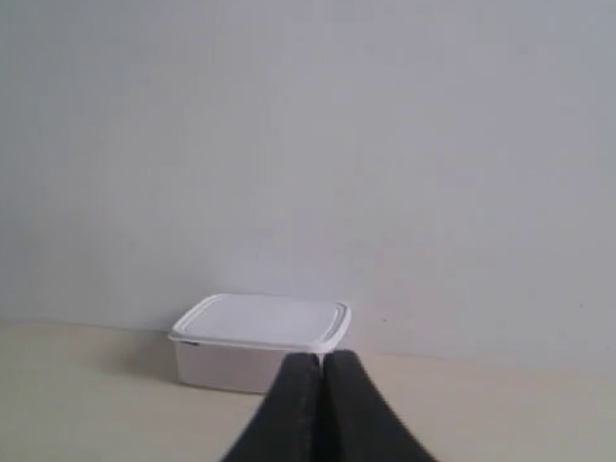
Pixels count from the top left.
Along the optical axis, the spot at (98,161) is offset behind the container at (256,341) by 12.5 cm.
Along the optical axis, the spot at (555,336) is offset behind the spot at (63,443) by 10.5 cm.
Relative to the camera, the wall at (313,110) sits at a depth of 69.4 cm.
